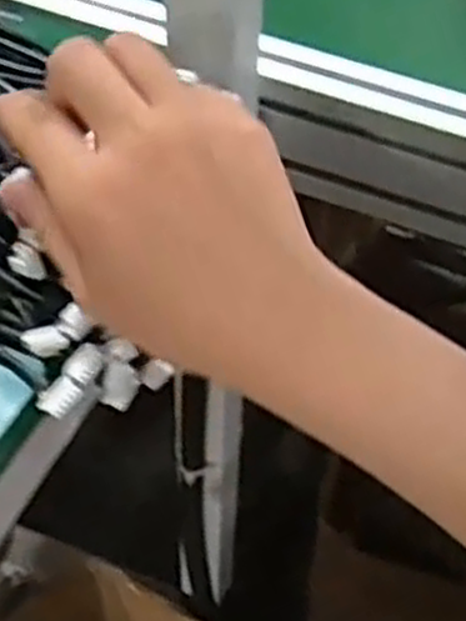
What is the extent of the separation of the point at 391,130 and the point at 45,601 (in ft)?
2.17

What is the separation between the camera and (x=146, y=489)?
1070 mm

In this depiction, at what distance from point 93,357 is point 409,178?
0.808ft

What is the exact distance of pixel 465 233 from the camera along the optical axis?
0.55 m

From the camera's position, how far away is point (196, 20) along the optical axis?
0.46 m

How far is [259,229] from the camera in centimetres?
29.9

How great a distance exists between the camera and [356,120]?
1.734ft

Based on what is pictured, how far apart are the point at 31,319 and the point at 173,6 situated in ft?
0.58

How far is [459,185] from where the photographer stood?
0.53m

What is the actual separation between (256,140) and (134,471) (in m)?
0.80

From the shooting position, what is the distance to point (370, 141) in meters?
0.53

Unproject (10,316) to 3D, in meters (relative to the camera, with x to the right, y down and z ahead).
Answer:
(-0.091, 0.002, 0.398)

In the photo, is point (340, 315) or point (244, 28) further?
point (244, 28)

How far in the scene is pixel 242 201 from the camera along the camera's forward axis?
11.82 inches

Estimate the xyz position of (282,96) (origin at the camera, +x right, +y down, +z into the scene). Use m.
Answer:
(0.029, -0.126, 0.530)

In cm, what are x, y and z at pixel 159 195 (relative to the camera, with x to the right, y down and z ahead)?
(-2.3, -3.7, 29.3)

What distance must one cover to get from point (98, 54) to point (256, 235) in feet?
0.28

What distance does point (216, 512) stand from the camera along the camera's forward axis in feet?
2.76
